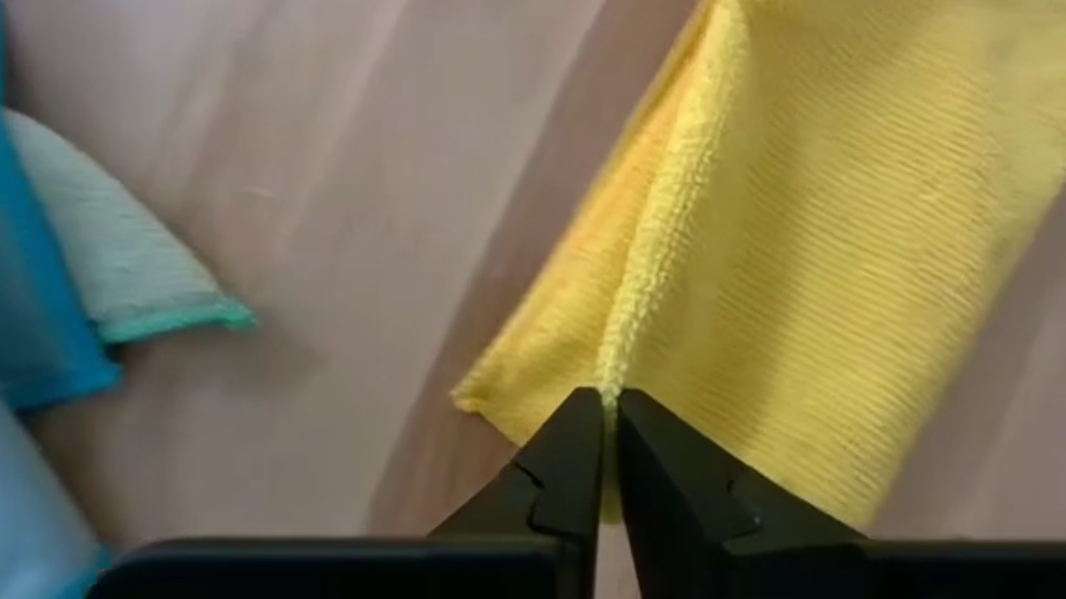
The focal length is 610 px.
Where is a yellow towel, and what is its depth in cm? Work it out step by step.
Pixel: (795, 240)
Endpoints: (647, 102), (990, 297)
Size in pixels = √((990 - 647)² + (297 - 102)²) = 395 px
True size ≈ 9.7 cm
Depth = focal length × true size / size in pixels = 610 × 9.7 / 395 = 15.0 cm
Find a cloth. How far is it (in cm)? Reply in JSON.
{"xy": [151, 292], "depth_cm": 12.7}
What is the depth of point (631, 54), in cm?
15.0
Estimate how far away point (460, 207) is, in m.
0.14
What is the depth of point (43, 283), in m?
0.12
